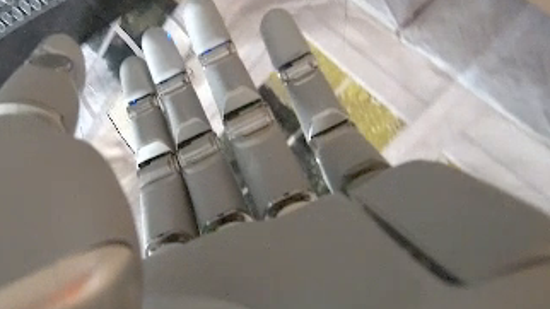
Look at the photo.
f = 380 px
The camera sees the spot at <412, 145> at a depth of 45.4 cm.
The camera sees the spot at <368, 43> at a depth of 47.1 cm.
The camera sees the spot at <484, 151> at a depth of 44.0 cm.
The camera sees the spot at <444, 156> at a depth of 44.8 cm.
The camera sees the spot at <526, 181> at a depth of 42.9 cm.
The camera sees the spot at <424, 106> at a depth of 45.4 cm.
